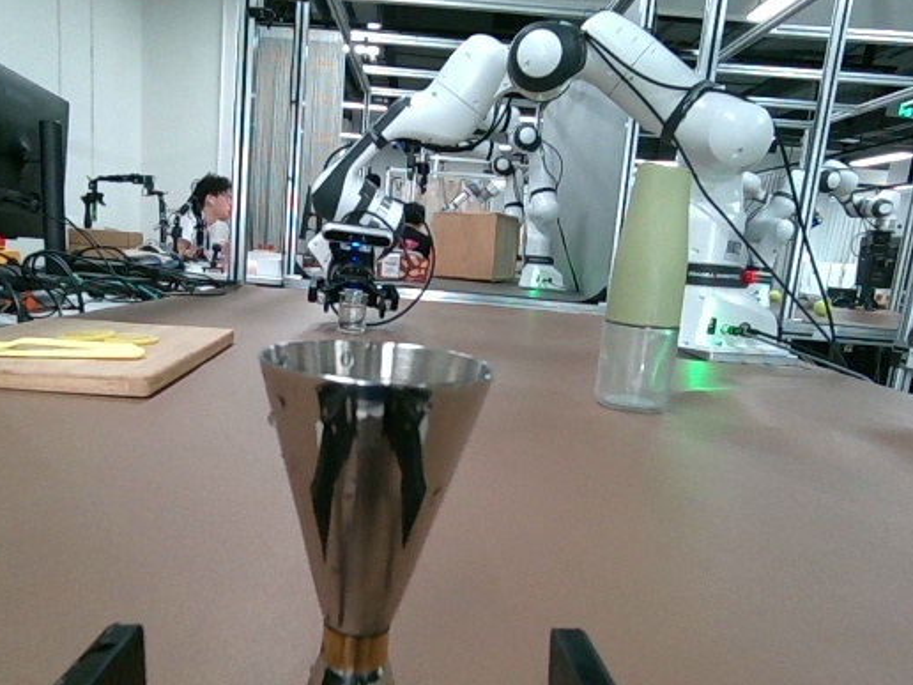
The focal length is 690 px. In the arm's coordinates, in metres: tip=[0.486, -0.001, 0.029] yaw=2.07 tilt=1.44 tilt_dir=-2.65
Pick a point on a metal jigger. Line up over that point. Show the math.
Metal jigger: at (374, 418)
Spot straight below the gripper: (351, 640)
Gap right in the image ≈ 0.002 m
Gap up in the image ≈ -0.033 m (measured parallel to the ground, though from here the point appears above the landing spot)
Image right, in the arm's axes = (cos(yaw), sin(yaw)) = (cos(2.07), sin(2.07)) = (-0.479, 0.878)
Image up, in the arm's axes = (-sin(yaw), cos(yaw)) = (-0.878, -0.479)
Move = gap right · image right + gap up · image up = 0.002 · (-0.479, 0.878) + (-0.033) · (-0.878, -0.479) = (0.028, 0.018) m
Target = tip + move = (0.486, -0.001) + (0.028, 0.018) = (0.514, 0.017) m
Length of the move = √(0.028² + 0.018²) = 0.033 m
Lined up to begin with (within 0.02 m)? 0.033 ≥ 0.02, so no
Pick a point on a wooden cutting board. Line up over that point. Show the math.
Wooden cutting board: at (137, 377)
Spot straight below the gripper: (351, 640)
Gap right in the image ≈ -0.201 m
Gap up in the image ≈ 0.401 m
Image right, in the arm's axes = (cos(yaw), sin(yaw)) = (cos(2.07), sin(2.07)) = (-0.479, 0.878)
Image up, in the arm's axes = (-sin(yaw), cos(yaw)) = (-0.878, -0.479)
Move = gap right · image right + gap up · image up = -0.201 · (-0.479, 0.878) + 0.401 · (-0.878, -0.479) = (-0.256, -0.369) m
Target = tip + move = (0.486, -0.001) + (-0.256, -0.369) = (0.230, -0.370) m
Length of the move = √((-0.256)² + (-0.369)²) = 0.449 m
Lined up to begin with (within 0.02 m)? 0.449 ≥ 0.02, so no
